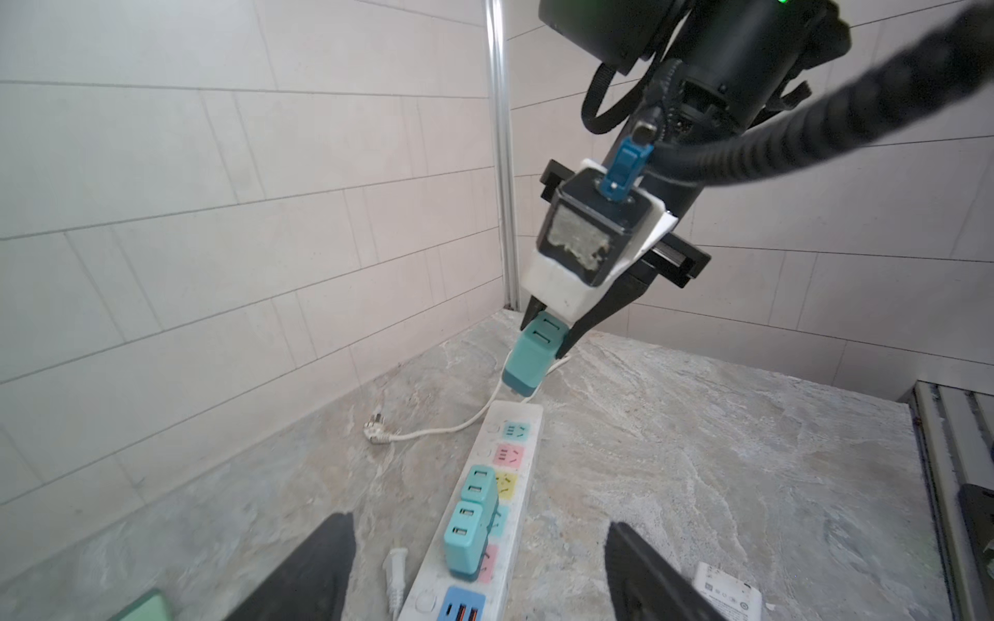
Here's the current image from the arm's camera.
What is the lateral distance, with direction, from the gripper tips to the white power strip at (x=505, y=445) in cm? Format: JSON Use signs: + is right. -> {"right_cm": 2.8}
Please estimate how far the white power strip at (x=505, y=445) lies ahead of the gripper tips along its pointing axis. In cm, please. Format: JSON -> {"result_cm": 26.0}
